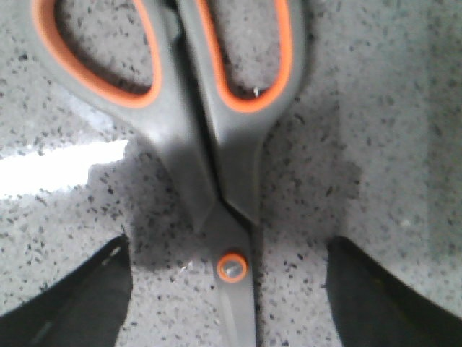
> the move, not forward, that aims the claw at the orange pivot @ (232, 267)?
left 0.1 cm and down 0.5 cm
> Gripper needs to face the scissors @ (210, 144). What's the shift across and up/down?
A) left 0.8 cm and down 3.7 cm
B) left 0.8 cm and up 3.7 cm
B)
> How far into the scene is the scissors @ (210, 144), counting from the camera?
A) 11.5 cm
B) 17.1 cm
A)
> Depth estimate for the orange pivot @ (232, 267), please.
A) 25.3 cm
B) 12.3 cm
B)
